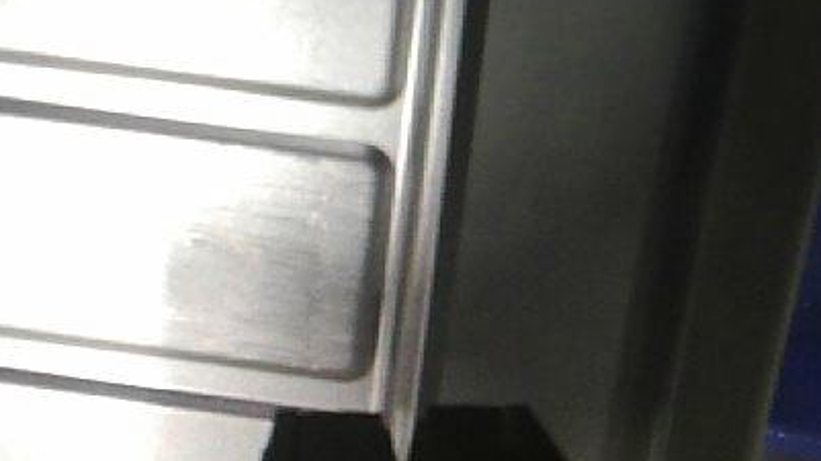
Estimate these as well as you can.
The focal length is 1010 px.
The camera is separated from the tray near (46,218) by 16.0 centimetres.
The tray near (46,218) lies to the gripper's left.
